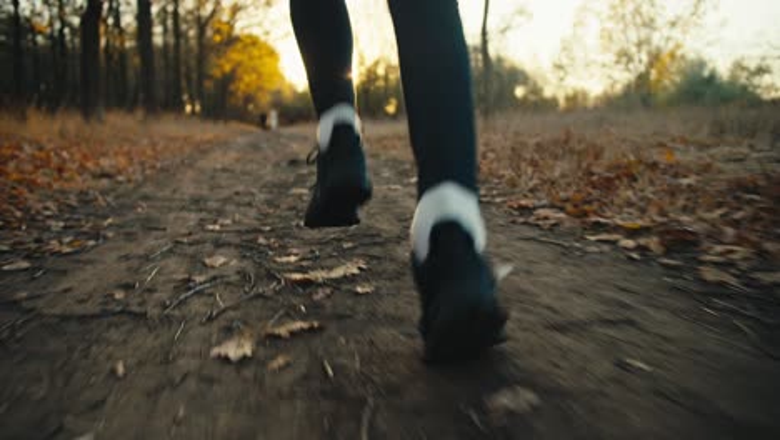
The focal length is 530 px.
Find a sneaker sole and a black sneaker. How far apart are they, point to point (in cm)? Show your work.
Sneaker sole: at (465, 335), depth ≈ 51.7 cm
Black sneaker: at (457, 297), depth ≈ 50.5 cm
Offset in the image plane ≈ 4.1 cm
Depth offset = 51.7 − 50.5 = 1.2 cm
Distance = √(offset in the image plane² + depth offset²) = √(4.1² + 1.2²) = 4.3 cm
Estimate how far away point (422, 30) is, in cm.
56.6
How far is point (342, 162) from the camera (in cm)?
75.8
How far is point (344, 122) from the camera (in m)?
0.775
